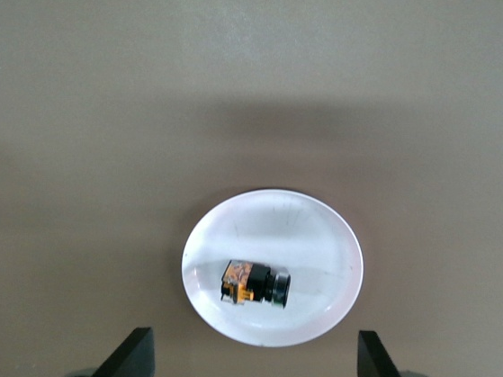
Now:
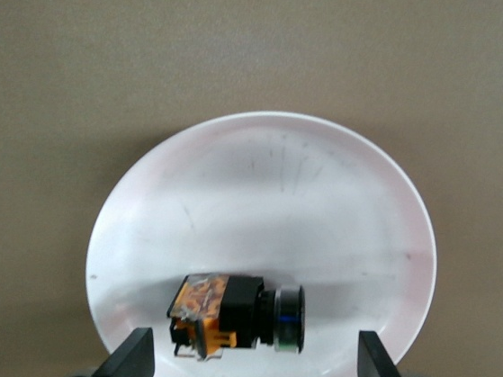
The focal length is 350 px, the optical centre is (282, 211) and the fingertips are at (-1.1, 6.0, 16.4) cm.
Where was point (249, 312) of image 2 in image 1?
[261, 284]
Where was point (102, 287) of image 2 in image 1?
[188, 260]
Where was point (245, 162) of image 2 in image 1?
[270, 207]
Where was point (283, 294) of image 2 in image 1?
[279, 278]
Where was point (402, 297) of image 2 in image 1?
[345, 288]
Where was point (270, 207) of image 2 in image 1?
[279, 231]
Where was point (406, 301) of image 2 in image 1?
[347, 291]
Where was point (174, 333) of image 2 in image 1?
[222, 288]
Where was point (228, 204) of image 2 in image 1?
[257, 227]
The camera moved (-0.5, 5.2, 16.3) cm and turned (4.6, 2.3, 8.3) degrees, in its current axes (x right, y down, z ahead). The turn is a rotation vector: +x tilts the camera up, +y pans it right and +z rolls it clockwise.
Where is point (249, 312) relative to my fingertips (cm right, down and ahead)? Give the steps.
Match in image 1: (261, 284)
Lens distortion: small, but the point shifts too little to triangulate reliably
Depth by eye ≈ 17.0 cm
Right of the camera = (x - centre x) * depth / focal length = (249 - 282) * 17.0 / 350 = -1.6 cm
Down from the camera = (y - centre y) * depth / focal length = (312 - 211) * 17.0 / 350 = 4.9 cm
From the fingertips = (right, down, depth) - fingertips = (-1.6, 4.9, 17.0) - (-1.1, 6.0, 16.4) = (-0.5, -1.1, 0.6) cm
Between the fingers? maybe
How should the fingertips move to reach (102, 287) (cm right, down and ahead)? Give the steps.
Match in image 1: (188, 260)
Lens distortion: small
Without the rotation = (188, 260) rotated by (-4.6, -2.3, -8.3) degrees = (182, 304)
Parallax in x = 182 - 102 = 80 px
Pixels from centre = 182 - 282 = -100 px
Depth = (focal length * move right - pixels from centre * move ahead) / parallax = (350 * (-0.5) - (-100) * 16.3) / 80 = (-175 - (-1630)) / 80 = 1455 / 80 = 18.2 cm
Right of the camera = (x - centre x) * depth / focal length = (102 - 282) * 18.2 / 350 = -9.4 cm
Down from the camera = (y - centre y) * depth / focal length = (287 - 211) * 18.2 / 350 = 4.0 cm
From the fingertips = (right, down, depth) - fingertips = (-9.4, 4.0, 18.2) - (-1.1, 6.0, 16.4) = (-8.3, -2.0, 1.8) cm
Between the fingers? no
